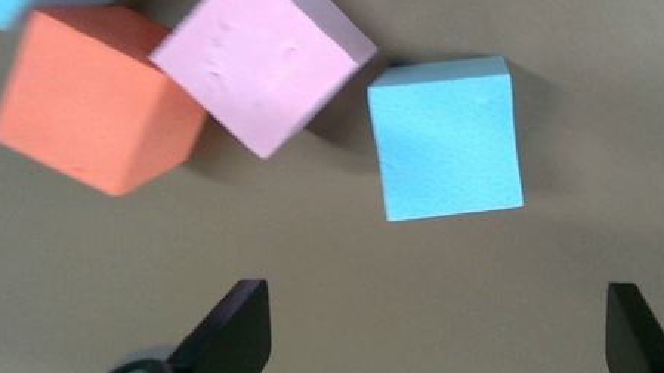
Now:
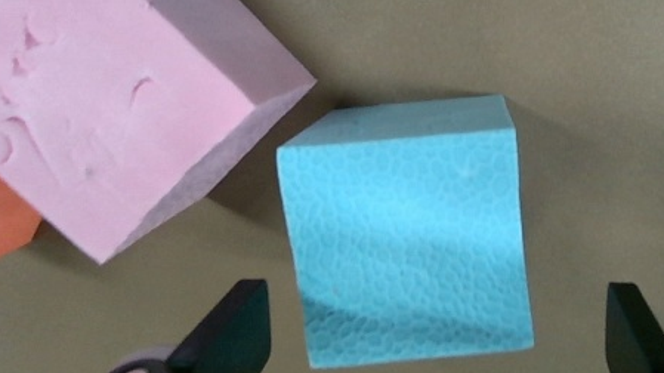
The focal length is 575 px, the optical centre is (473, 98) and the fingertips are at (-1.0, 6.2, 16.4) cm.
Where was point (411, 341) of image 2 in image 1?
[449, 202]
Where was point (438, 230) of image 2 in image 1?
[465, 135]
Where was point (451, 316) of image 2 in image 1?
[473, 187]
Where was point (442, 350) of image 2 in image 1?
[467, 208]
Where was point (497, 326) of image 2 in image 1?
[501, 193]
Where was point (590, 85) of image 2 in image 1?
[561, 48]
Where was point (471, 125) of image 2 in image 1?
[482, 73]
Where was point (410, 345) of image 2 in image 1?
[448, 205]
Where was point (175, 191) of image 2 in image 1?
[304, 115]
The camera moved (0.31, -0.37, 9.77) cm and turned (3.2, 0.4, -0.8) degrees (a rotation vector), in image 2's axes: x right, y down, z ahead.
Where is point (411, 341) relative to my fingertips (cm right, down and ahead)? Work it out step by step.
Match in image 1: (449, 202)
Lens distortion: small
With the camera's turn undone = (449, 202) rotated by (-3.2, -0.4, 0.8) degrees = (443, 235)
Disparity in y = 235 - 341 = -106 px
Pixels from centre = 235 - 98 = 137 px
Depth = (focal length * move down - pixels from centre * move ahead) / disparity = (575 * (-0.37) - 137 * 9.77) / (-106) = (-212.75 - 1338.49) / (-106) = -1551.24 / (-106) = 14.6 cm
Right of the camera = (x - centre x) * depth / focal length = (411 - 473) * 14.6 / 575 = -1.6 cm
Down from the camera = (y - centre y) * depth / focal length = (341 - 98) * 14.6 / 575 = 6.2 cm
Offset = (right, down, depth) - fingertips = (-1.6, 6.2, 14.6) - (-1.0, 6.2, 16.4) = (-0.6, 0.0, -1.8) cm
Between the fingers? yes
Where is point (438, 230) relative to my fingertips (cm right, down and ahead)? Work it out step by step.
Match in image 1: (465, 135)
Lens distortion: small
With the camera's turn undone = (465, 135) rotated by (-3.2, -0.4, 0.8) degrees = (460, 167)
Disparity in y = 167 - 230 = -63 px
Pixels from centre = 167 - 98 = 69 px
Depth = (focal length * move down - pixels from centre * move ahead) / disparity = (575 * (-0.37) - 69 * 9.77) / (-63) = (-212.75 - 674.13) / (-63) = -886.88 / (-63) = 14.1 cm
Right of the camera = (x - centre x) * depth / focal length = (438 - 473) * 14.1 / 575 = -0.9 cm
Down from the camera = (y - centre y) * depth / focal length = (230 - 98) * 14.1 / 575 = 3.2 cm
Offset = (right, down, depth) - fingertips = (-0.9, 3.2, 14.1) - (-1.0, 6.2, 16.4) = (0.1, -3.0, -2.3) cm
Between the fingers? no
